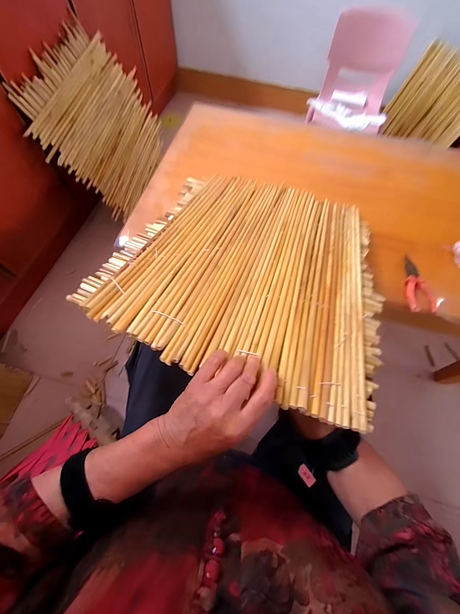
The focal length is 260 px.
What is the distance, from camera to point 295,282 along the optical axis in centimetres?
42.3

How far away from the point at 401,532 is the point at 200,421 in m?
0.227

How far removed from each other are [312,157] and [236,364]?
702 millimetres

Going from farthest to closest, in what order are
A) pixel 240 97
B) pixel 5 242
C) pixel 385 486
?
1. pixel 240 97
2. pixel 5 242
3. pixel 385 486

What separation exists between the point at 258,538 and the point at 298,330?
22.4 centimetres

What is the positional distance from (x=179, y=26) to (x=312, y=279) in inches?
66.21

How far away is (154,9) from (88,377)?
1540mm

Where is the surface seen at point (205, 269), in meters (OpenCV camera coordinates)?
(-0.041, -0.062, 0.426)

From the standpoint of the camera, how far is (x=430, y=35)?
1160mm

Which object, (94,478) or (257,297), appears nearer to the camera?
(94,478)

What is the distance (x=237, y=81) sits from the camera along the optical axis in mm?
1486

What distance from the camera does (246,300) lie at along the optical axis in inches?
15.15

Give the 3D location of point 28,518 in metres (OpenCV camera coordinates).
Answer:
(-0.172, 0.181, 0.223)

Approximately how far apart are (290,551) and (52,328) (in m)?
0.993

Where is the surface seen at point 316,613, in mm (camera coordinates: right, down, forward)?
(60, 214, 182)

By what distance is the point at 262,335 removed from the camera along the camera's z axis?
1.130 ft

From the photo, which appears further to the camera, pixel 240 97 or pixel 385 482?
pixel 240 97

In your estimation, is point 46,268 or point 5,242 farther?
point 46,268

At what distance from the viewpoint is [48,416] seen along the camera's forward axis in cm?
82.9

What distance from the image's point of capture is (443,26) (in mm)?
1115

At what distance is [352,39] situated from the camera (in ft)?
3.271

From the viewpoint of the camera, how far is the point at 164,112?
56.39 inches

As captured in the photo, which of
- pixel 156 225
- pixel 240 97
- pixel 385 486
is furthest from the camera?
pixel 240 97
